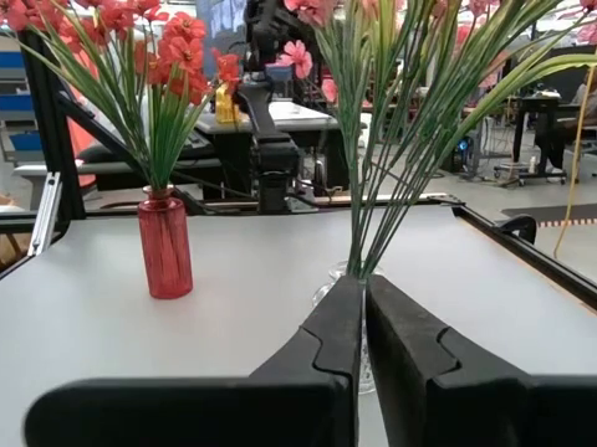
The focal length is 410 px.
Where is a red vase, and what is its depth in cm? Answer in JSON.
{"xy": [162, 210], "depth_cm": 47.2}
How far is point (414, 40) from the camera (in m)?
0.28
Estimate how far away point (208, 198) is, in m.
1.01
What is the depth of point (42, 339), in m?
0.40
